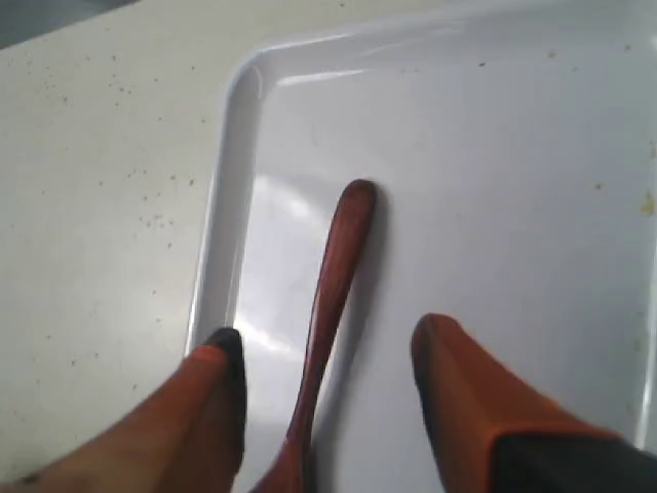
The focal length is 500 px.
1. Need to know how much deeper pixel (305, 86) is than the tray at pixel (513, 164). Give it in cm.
With the tray at pixel (513, 164) set to zero depth, pixel (305, 86) sits at 5.1 cm.
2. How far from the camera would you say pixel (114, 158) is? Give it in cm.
The camera is separated from pixel (114, 158) by 29.1 cm.
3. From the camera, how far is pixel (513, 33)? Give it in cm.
Pixel (513, 33) is at a depth of 17.2 cm.
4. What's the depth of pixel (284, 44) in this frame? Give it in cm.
Pixel (284, 44) is at a depth of 22.5 cm.
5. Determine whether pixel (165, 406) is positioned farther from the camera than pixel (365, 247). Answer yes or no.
no
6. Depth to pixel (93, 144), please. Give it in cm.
From the look of it, pixel (93, 144) is 30.3 cm from the camera.
